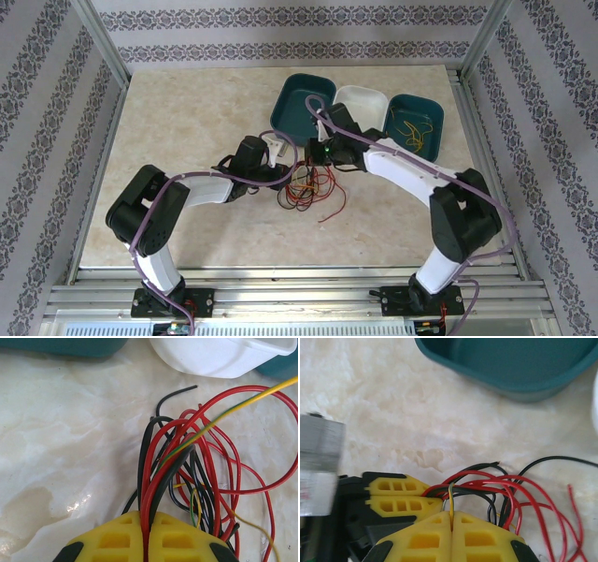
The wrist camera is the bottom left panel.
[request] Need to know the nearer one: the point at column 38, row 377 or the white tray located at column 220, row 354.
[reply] Of the white tray located at column 220, row 354 and the point at column 38, row 377, the one nearer the lens is the point at column 38, row 377.
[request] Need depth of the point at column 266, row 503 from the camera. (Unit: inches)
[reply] The camera is separated from the point at column 266, row 503 by 8.2 inches.
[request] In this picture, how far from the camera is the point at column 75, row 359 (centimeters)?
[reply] The distance between the lens and the point at column 75, row 359 is 14.7 centimeters.
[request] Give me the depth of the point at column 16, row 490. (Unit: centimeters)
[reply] Seen from the camera, the point at column 16, row 490 lies at a depth of 10.6 centimeters.
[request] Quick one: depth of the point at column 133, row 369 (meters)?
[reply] Seen from the camera, the point at column 133, row 369 lies at a depth of 0.172 meters.
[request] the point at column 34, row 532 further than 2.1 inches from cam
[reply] yes
